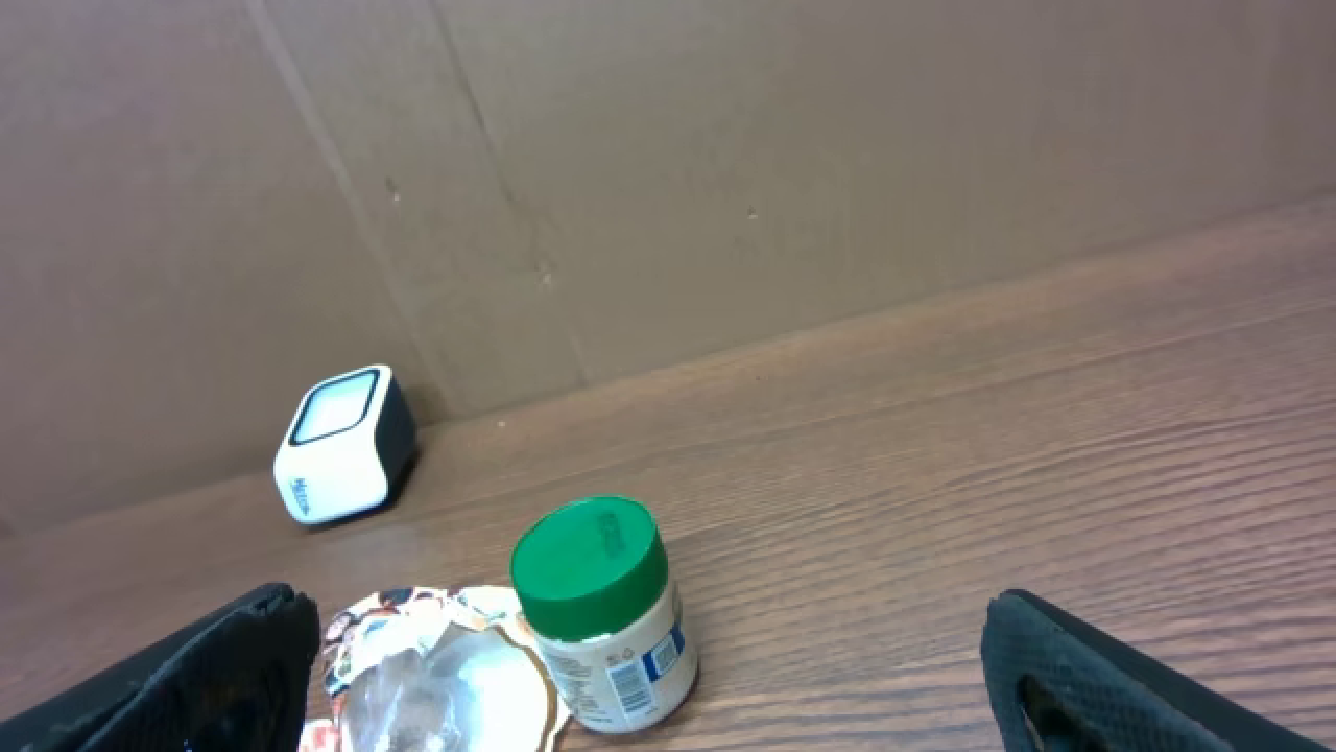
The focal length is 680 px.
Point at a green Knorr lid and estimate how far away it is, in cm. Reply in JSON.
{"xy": [587, 560], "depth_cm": 28.1}
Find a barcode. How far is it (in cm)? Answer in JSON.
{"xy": [629, 675], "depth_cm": 28.0}
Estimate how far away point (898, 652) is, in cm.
29.7
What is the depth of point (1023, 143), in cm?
54.9
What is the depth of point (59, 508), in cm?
78.7
